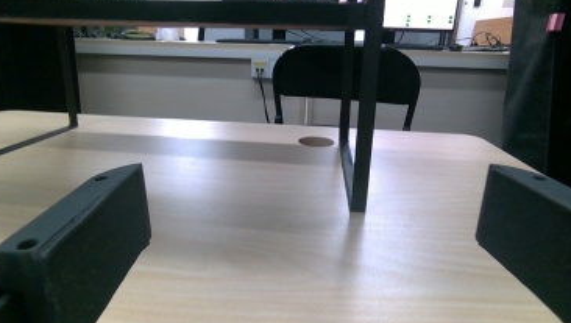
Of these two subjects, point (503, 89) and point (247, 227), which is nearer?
point (247, 227)

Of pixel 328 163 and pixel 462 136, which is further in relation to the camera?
pixel 462 136

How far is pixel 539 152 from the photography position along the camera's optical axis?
3.845 feet

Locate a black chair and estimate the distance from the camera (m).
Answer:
(311, 75), 1.000 m

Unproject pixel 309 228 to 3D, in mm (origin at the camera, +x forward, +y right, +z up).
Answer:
(282, 20, -55)

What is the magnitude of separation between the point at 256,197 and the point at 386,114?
4.112 feet

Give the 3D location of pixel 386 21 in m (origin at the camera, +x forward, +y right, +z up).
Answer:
(1.665, 0.498, 0.696)

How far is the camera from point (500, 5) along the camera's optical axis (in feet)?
11.886

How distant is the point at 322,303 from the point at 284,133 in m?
0.362

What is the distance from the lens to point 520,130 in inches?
46.90

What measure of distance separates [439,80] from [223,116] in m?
0.972

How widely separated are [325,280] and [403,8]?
5.645 ft

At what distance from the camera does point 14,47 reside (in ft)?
4.111

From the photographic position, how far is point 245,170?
0.391 metres

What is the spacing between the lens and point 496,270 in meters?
0.239

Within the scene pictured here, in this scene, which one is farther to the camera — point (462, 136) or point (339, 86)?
point (339, 86)

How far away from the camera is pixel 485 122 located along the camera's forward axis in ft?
4.794

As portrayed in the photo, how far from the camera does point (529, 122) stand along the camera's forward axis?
1.170 meters
